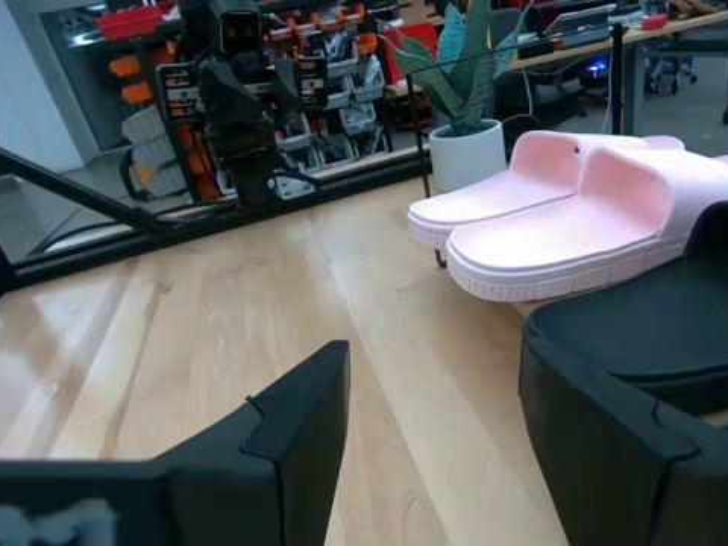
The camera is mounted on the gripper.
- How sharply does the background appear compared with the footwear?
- The background appears softer and less detailed than the footwear.
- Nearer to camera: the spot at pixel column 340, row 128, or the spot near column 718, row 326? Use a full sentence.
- The spot at pixel column 340, row 128 and the spot near column 718, row 326 differ in depth, and the closer of them is the spot near column 718, row 326.
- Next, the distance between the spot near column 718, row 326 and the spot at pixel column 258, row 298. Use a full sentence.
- A straight line from the spot near column 718, row 326 to the spot at pixel column 258, row 298 would be 0.39 m long.
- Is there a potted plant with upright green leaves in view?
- Yes, there is.
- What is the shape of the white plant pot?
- Roughly cylindrical
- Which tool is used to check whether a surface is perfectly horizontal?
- A spirit level
